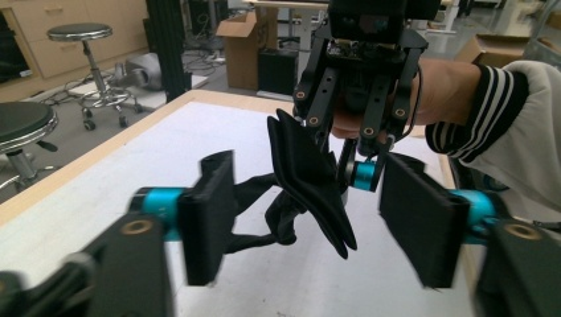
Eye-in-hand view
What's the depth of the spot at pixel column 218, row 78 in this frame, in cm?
266.6 cm
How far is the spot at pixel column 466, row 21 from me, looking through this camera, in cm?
371.8 cm
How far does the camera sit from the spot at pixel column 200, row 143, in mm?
489 mm
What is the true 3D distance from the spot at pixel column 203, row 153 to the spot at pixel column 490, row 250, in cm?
43.6 cm
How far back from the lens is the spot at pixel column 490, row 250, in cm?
6.3 cm
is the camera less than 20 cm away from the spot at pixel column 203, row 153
Nope
